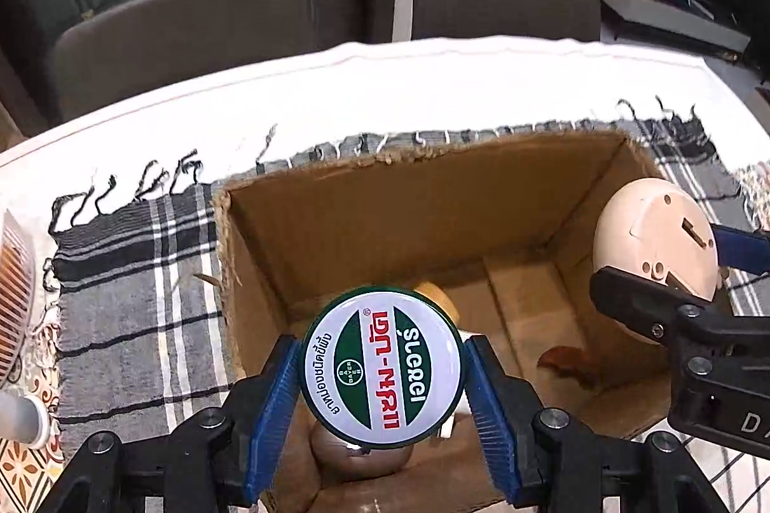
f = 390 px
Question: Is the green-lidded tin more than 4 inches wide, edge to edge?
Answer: nope

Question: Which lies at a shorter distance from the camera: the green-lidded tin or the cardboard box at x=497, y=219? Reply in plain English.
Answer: Going with the green-lidded tin.

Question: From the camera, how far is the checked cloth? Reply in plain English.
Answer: Close to 10.4 inches.

